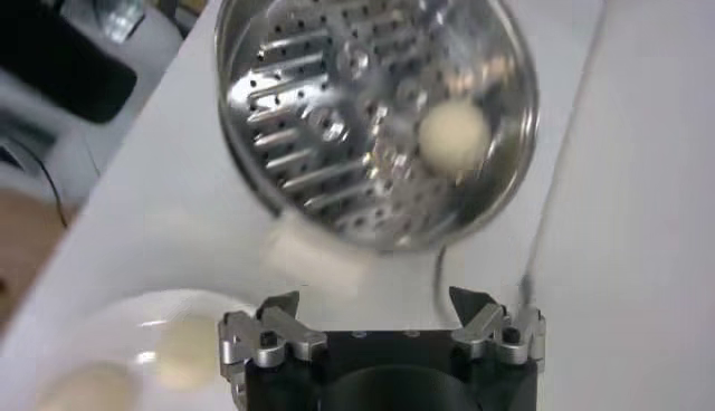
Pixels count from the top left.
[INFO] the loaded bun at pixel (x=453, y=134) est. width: 3 inches
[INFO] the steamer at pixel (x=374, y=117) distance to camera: 15 inches
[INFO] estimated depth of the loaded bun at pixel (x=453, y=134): 14 inches
